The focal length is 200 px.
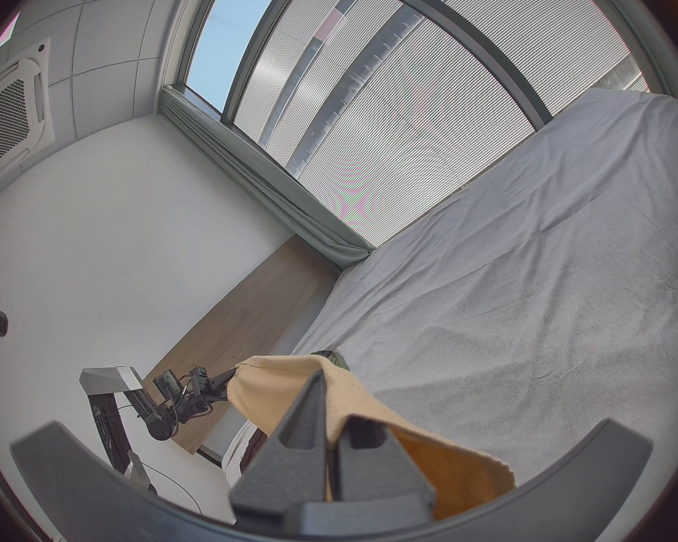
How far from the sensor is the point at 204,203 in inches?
47.92

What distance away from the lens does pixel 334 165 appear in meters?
1.208

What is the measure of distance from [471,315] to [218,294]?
116.5cm

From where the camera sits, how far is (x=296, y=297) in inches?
50.19

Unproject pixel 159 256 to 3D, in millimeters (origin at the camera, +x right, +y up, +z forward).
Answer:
(-1029, 78, 894)

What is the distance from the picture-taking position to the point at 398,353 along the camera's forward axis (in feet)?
1.506

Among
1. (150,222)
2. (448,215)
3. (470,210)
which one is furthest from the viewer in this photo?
(150,222)

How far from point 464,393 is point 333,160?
1325mm

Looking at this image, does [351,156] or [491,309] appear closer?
[491,309]

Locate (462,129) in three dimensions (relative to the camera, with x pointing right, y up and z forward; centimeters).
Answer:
(67.3, 74.6, 82.7)

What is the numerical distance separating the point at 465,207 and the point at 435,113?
59.0cm

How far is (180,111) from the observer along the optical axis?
1140 millimetres

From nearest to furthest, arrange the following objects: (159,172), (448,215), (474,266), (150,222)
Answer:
1. (474,266)
2. (448,215)
3. (150,222)
4. (159,172)

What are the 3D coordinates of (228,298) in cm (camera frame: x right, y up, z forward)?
(-62.0, -15.7, 102.8)

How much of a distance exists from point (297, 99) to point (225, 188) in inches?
33.96

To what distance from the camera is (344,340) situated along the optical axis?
2.350 ft

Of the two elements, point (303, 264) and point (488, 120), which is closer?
point (488, 120)

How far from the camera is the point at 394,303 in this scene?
65.0cm

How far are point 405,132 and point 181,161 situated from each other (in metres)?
1.686

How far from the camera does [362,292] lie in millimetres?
939

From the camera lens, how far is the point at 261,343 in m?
1.017

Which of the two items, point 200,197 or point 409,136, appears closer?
point 409,136

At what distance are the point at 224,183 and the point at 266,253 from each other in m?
0.725
